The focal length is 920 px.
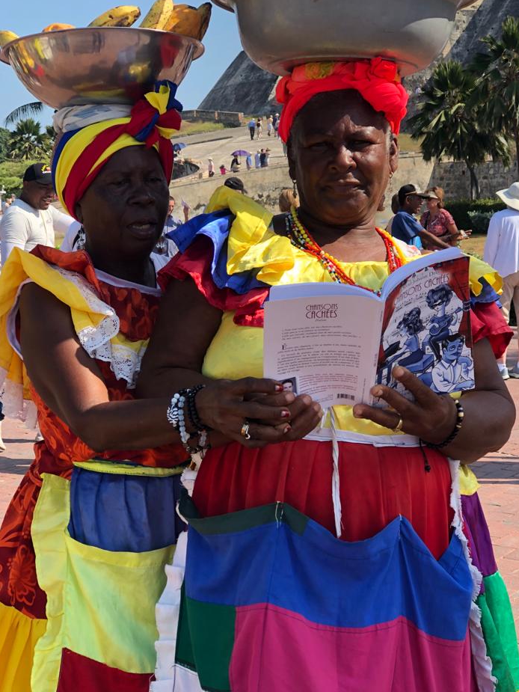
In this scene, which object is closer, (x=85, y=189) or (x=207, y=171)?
(x=85, y=189)

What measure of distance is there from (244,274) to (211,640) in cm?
85

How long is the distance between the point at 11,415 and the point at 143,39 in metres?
1.15

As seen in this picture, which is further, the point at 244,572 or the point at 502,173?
the point at 502,173

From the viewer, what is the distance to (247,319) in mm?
2150

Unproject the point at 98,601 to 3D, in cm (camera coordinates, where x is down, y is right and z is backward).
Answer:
(66, -42, -239)

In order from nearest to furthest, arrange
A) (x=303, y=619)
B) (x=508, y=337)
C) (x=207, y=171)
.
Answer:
(x=303, y=619) < (x=508, y=337) < (x=207, y=171)

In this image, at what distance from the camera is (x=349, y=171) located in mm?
2270

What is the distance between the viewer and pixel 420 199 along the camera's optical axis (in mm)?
10070

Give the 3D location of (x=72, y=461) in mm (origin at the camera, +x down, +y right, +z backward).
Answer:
(314, -507, -2483)

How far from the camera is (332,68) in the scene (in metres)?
2.28

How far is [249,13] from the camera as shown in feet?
7.44

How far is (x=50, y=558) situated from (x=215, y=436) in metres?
0.71

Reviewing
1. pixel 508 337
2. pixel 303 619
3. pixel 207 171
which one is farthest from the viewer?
pixel 207 171

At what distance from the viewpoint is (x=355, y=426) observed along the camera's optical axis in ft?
6.91

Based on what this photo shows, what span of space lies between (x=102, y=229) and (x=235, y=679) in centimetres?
124

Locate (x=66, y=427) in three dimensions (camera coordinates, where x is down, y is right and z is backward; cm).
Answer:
(21, -51, -241)

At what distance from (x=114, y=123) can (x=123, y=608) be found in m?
1.31

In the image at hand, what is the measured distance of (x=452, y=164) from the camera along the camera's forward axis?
48.8 m

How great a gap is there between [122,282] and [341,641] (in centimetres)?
111

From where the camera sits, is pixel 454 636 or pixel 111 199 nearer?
pixel 454 636

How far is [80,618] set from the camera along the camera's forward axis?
2401 mm

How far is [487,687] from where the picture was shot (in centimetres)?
226
